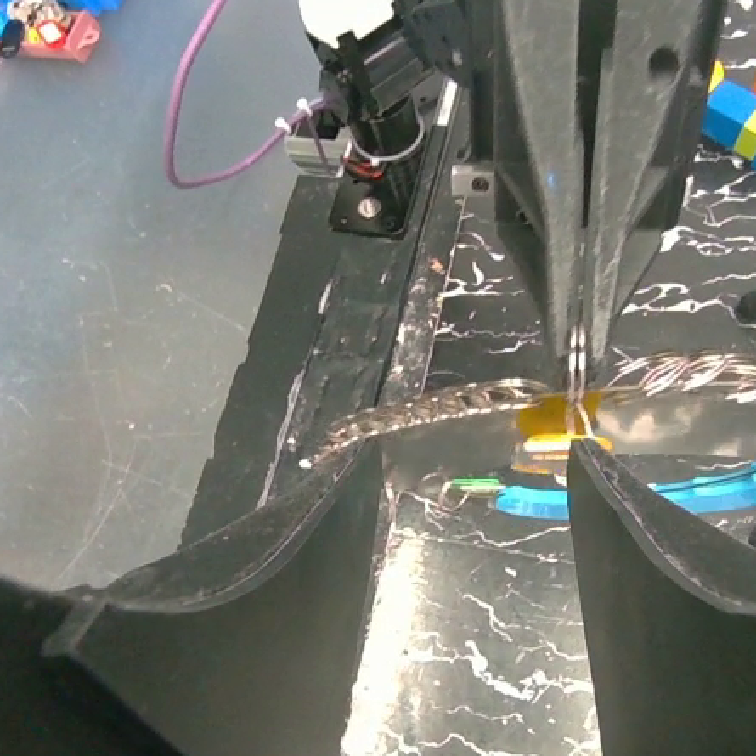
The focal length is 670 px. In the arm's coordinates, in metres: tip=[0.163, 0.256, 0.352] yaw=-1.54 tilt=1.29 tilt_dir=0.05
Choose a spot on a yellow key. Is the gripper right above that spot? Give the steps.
Yellow key: at (551, 427)
Spot straight below the gripper: (512, 596)
Offset right in the picture ≈ 0.018 m
Offset up in the picture ≈ 0.012 m
Picture right, in the arm's axes = (cos(yaw), sin(yaw)) = (cos(-1.54), sin(-1.54)) = (0.031, -1.000)
Picture up, in the arm's axes = (-sin(yaw), cos(yaw)) = (1.000, 0.031)
Move = offset right · picture right + offset up · picture up = 0.018 · (0.031, -1.000) + 0.012 · (1.000, 0.031) = (0.013, -0.018) m
Goal = tip + move = (0.163, 0.256) + (0.013, -0.018) = (0.176, 0.238) m
Distance to move = √(0.013² + (-0.018)²) = 0.022 m
Lined up (within 0.02 m)? 0.022 ≥ 0.02, so no
